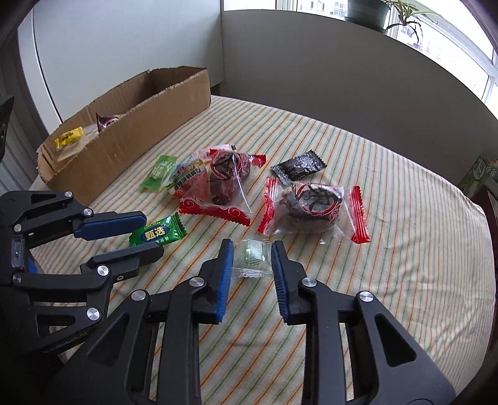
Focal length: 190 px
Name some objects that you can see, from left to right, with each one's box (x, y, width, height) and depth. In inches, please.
cardboard box: [38, 66, 173, 139]; 6.8 in
green candy wrapper: [140, 155, 37, 36]; 7.4 in
red clear snack package: [179, 149, 87, 77]; 5.7 in
red clear snack package: [258, 177, 113, 67]; 5.2 in

